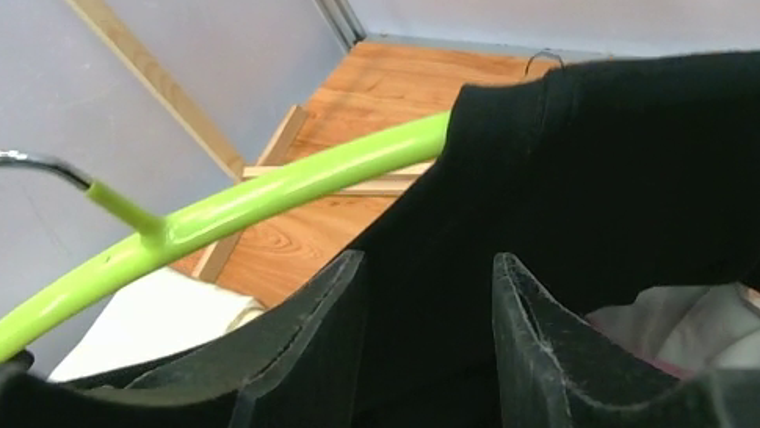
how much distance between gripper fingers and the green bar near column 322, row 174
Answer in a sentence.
The gap between the jaw tips and the green bar near column 322, row 174 is about 4 centimeters.

